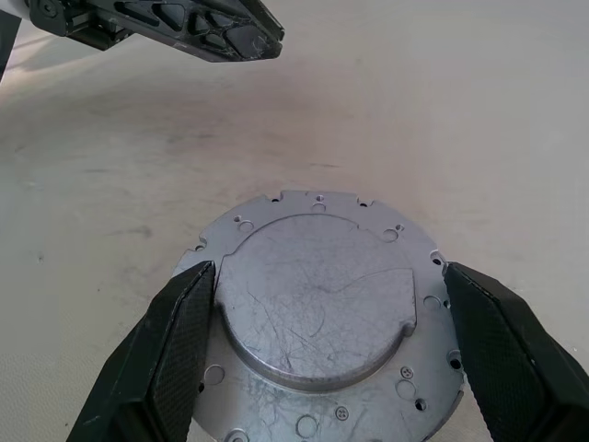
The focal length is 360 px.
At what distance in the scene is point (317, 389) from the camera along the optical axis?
0.273 ft

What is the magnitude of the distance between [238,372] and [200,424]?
0.01 metres

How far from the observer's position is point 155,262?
6.09 inches

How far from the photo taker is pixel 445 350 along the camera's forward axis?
90mm

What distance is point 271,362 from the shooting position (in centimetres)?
8.5

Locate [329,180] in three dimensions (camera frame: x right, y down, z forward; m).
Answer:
(0.020, -0.021, 0.187)

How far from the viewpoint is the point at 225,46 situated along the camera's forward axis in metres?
0.15

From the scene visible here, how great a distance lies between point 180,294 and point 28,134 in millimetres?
208

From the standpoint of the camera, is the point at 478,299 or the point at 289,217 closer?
the point at 478,299

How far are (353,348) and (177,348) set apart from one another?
0.133ft

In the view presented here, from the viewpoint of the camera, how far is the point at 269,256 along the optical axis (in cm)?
10.5

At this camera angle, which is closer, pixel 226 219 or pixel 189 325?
pixel 189 325

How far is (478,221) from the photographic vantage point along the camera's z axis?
0.17 metres

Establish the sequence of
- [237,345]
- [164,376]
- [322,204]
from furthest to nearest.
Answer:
[322,204] → [237,345] → [164,376]

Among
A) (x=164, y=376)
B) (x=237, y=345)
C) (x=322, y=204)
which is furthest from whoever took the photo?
(x=322, y=204)

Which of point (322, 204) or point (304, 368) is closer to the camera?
point (304, 368)

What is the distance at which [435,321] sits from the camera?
0.311 ft

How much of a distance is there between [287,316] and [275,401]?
0.02 m

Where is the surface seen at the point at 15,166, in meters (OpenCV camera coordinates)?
(-0.156, -0.031, 0.204)

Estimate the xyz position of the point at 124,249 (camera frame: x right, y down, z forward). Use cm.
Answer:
(-7.3, 1.2, 16.0)

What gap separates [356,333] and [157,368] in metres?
0.05

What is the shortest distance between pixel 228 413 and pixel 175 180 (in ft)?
0.43

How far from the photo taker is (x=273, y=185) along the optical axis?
0.18 m
